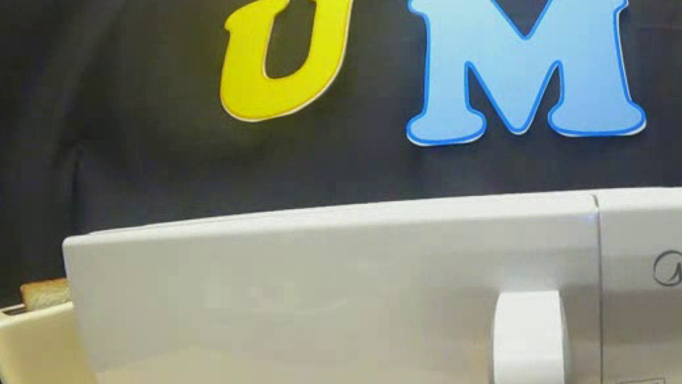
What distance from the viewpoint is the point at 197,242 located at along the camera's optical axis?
16.8 centimetres

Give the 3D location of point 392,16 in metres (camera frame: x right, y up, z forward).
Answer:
(0.053, 0.325, 0.655)

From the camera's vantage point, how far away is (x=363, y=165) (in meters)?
0.631

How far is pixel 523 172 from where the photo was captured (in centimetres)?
52.9

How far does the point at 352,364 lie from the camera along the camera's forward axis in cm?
13.6

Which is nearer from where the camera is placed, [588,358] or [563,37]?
[588,358]

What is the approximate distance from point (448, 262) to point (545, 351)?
0.042 m

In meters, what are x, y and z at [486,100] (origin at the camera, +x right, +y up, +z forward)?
(0.191, 0.149, 0.564)

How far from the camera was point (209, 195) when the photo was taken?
2.477ft

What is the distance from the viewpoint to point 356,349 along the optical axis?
13.5cm

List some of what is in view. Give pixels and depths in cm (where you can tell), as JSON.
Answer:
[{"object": "upright white door handle", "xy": [531, 379], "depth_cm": 9.1}, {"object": "cream toaster", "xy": [37, 359]}]

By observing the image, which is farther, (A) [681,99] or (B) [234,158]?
(B) [234,158]

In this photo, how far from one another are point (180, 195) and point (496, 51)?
608 millimetres

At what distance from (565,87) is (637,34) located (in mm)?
156

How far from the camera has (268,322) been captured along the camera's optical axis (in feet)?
0.494

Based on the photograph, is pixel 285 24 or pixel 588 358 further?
pixel 285 24

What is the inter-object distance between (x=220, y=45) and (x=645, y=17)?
0.760 m

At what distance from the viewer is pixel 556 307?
102mm
